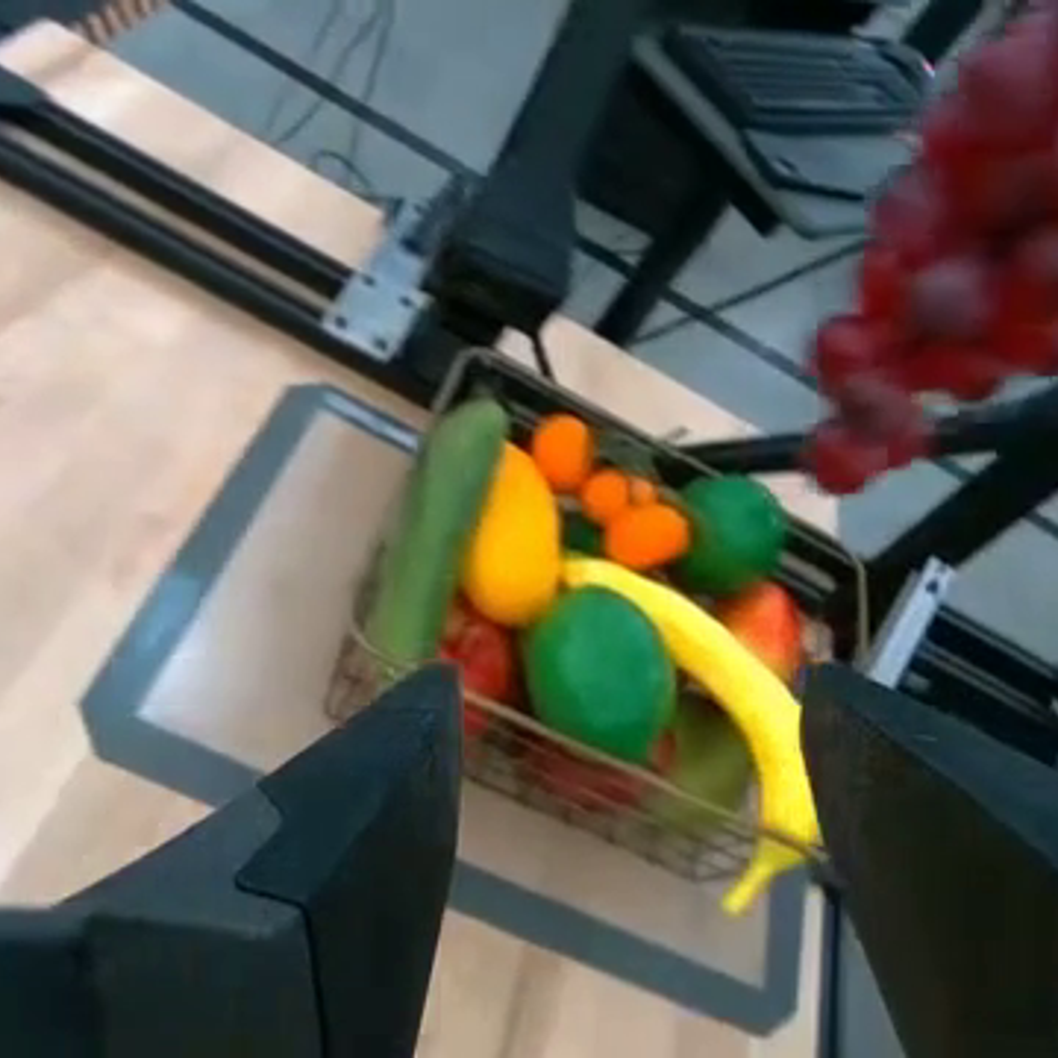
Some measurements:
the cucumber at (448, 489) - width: 1.4 inches.
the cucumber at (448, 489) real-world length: 5.5 inches.
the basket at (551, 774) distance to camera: 19.6 inches.
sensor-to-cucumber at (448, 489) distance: 18.3 inches.
